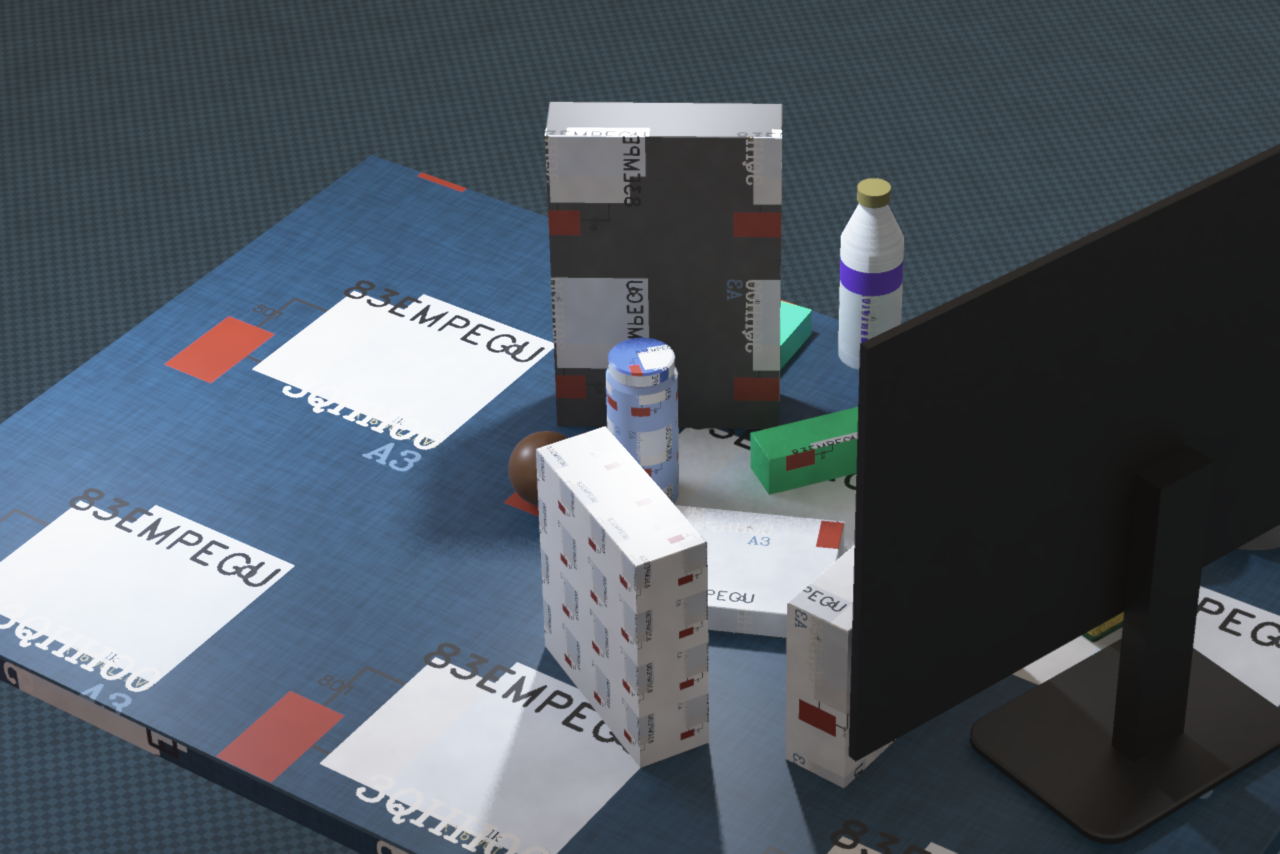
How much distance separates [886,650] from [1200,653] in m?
0.442

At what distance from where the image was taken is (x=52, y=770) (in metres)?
3.593

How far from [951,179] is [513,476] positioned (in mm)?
1924

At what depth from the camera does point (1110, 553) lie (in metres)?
2.388

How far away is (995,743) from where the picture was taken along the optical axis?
8.272ft

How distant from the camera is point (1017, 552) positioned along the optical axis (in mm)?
2310

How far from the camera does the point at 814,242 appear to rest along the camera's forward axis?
4438 mm

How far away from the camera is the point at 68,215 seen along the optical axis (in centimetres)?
452.9

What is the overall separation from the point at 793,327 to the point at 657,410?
0.958 feet

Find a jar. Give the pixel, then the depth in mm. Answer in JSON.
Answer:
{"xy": [646, 408], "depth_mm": 2705}

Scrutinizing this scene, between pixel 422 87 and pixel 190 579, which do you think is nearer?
pixel 190 579

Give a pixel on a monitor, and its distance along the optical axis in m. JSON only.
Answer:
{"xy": [1077, 504], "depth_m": 2.329}

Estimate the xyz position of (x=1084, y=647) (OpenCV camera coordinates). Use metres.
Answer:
(0.367, 0.182, 2.628)

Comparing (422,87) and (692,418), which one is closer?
(692,418)

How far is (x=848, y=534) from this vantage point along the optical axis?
9.037 feet

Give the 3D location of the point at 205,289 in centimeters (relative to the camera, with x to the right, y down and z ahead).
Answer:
(-42.0, -13.3, 307.9)

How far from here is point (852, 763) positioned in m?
2.492

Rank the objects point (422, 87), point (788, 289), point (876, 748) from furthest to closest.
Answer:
point (422, 87) > point (788, 289) > point (876, 748)

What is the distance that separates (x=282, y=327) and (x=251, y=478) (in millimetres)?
236
